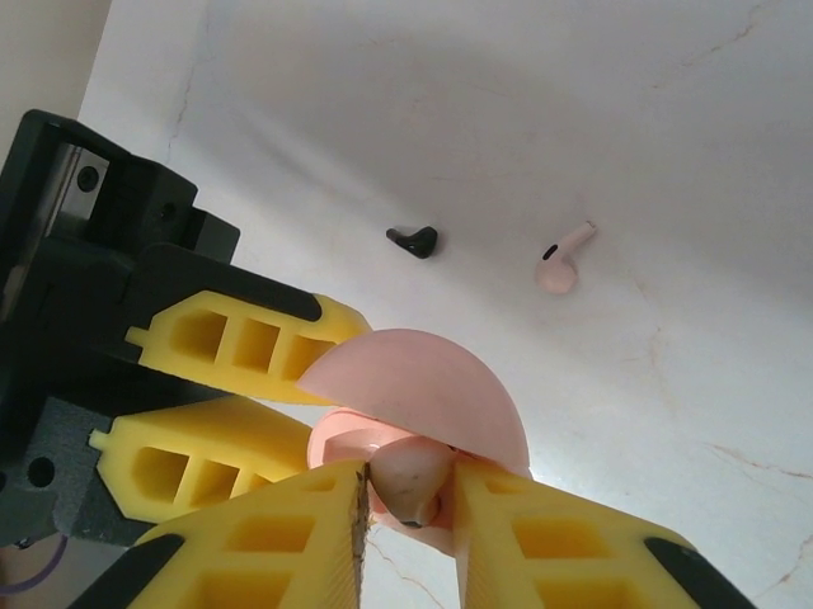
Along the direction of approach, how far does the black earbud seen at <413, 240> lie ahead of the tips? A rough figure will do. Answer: 16 cm from the fingertips.
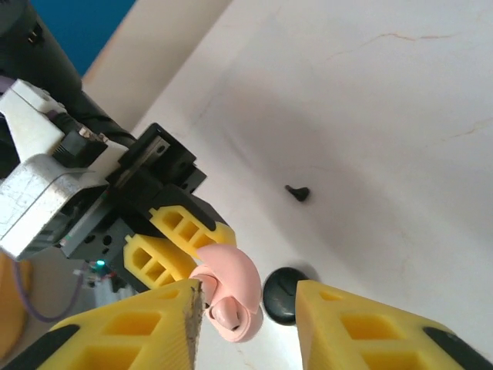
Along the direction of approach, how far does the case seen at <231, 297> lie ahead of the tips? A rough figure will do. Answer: 4 cm from the fingertips.
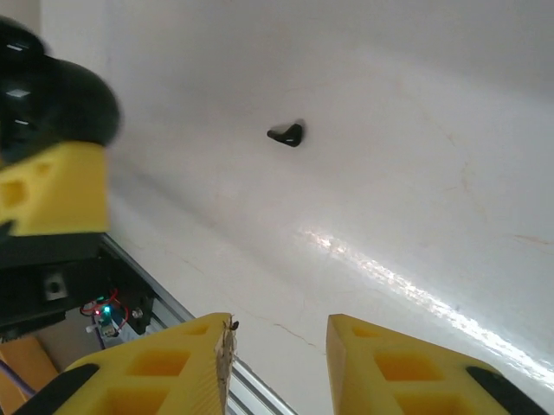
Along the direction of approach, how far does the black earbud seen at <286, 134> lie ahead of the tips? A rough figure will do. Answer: 17 cm from the fingertips.
